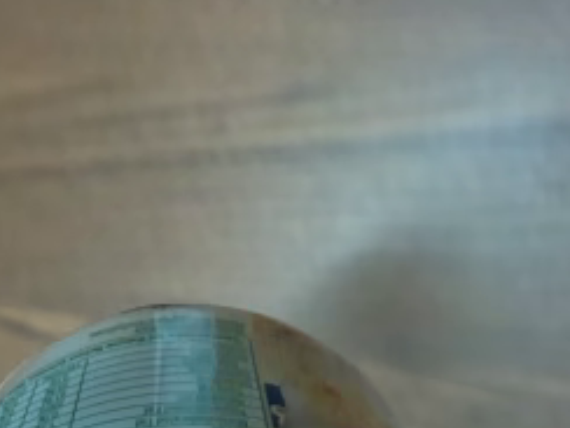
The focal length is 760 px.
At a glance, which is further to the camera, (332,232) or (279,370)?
(332,232)

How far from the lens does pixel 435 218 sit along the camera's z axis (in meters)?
0.34

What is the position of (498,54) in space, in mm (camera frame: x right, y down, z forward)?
(91, -68, 344)

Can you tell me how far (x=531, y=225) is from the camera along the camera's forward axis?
13.22 inches

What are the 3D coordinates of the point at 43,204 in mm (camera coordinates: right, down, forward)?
(-122, -5, 374)

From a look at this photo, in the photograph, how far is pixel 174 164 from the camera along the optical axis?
36.4 cm

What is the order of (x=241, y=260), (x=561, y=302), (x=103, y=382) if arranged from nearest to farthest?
1. (x=103, y=382)
2. (x=561, y=302)
3. (x=241, y=260)

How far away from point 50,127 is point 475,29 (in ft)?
0.67

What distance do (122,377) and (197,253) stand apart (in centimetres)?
27.6

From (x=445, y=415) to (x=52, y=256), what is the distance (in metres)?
0.20

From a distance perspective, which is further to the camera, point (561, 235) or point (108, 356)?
point (561, 235)

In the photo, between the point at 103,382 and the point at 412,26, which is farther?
the point at 412,26

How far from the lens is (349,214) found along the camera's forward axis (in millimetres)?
349

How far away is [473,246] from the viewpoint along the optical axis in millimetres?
339

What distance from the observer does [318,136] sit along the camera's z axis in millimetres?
354

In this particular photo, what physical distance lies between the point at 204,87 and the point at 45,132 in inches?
3.34

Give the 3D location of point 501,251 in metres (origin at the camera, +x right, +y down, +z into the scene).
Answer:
(0.092, 0.017, 0.337)

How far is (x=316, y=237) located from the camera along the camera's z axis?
1.149 feet

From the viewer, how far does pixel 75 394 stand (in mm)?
83

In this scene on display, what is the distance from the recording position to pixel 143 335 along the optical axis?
92 mm

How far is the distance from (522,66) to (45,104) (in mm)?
224

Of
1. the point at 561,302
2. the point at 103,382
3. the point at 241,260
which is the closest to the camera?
the point at 103,382

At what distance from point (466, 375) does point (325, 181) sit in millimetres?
105
